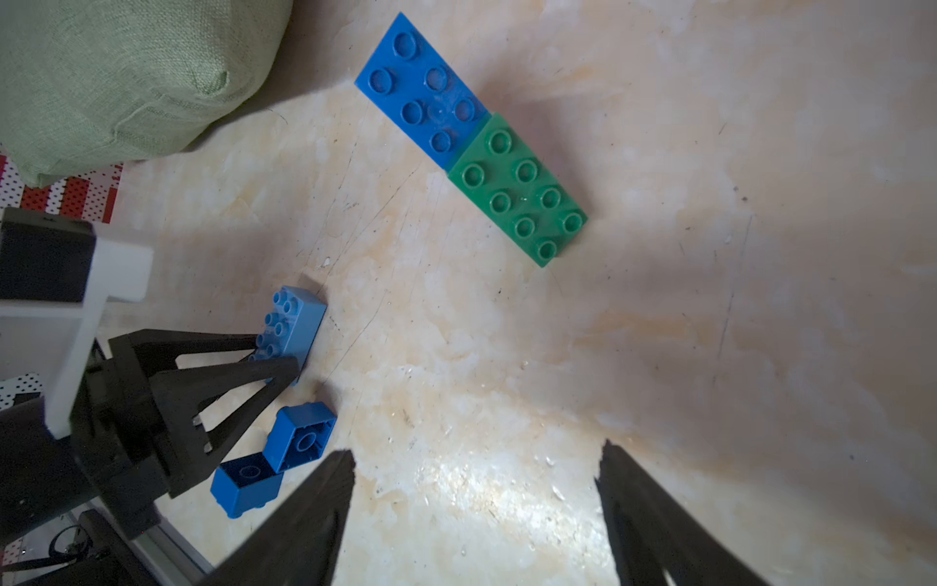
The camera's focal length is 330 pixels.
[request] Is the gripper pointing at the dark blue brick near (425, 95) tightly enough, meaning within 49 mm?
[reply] No
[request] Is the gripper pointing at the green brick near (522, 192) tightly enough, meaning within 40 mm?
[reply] No
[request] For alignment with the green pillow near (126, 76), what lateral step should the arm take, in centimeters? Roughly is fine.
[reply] 24 cm left
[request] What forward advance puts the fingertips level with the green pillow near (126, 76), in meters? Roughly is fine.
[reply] ~0.20 m
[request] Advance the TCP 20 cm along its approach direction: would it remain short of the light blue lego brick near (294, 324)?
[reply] No
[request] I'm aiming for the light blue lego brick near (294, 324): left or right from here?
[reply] Left
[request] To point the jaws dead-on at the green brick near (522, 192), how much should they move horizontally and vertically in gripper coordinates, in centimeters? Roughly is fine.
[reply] 2 cm right, then 6 cm up
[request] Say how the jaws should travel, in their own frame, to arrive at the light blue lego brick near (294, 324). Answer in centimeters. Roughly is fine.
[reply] 13 cm left, then 4 cm down, then 14 cm forward
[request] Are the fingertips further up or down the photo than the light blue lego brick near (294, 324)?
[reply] Down
